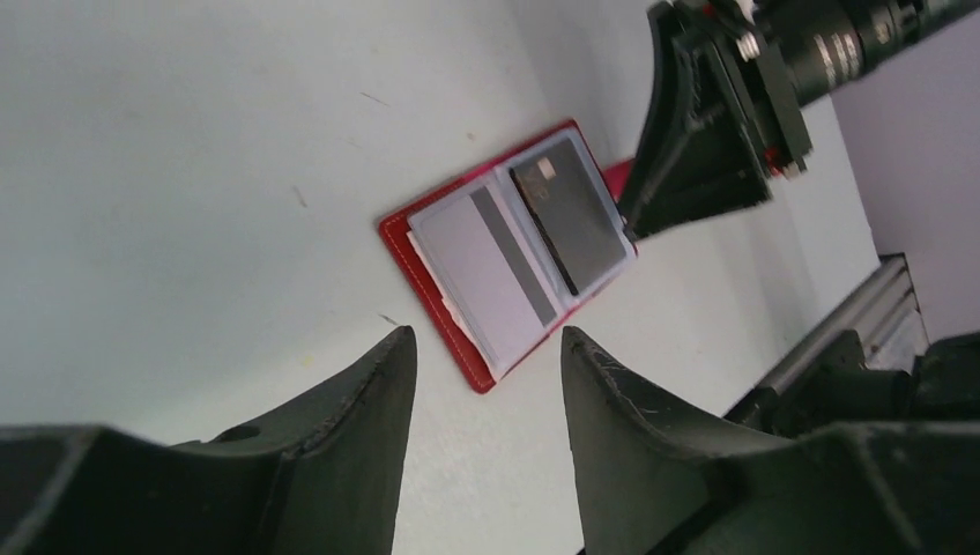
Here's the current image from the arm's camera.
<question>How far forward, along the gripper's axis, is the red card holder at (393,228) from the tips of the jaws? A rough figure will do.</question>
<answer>4 in.</answer>
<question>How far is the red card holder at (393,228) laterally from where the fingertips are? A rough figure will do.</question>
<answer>2 in to the left.</answer>
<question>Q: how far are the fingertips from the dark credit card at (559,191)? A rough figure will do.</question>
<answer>7 in.</answer>
